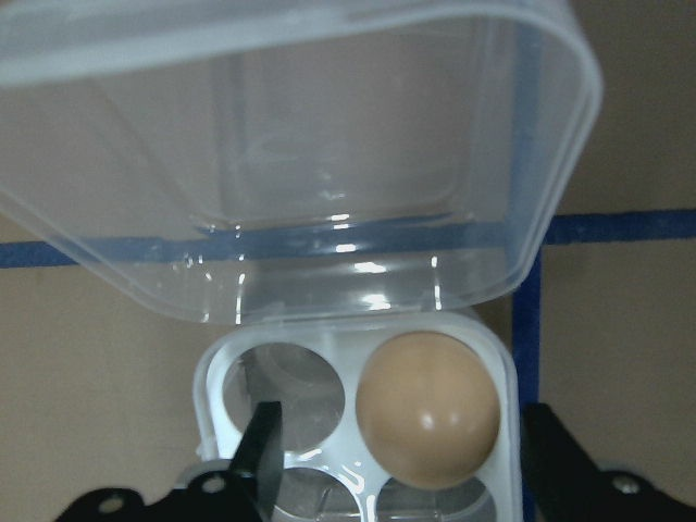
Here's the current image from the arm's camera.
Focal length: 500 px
which farther the egg tray vs the brown egg: The egg tray.
required jaw opening for the brown egg: 4cm.
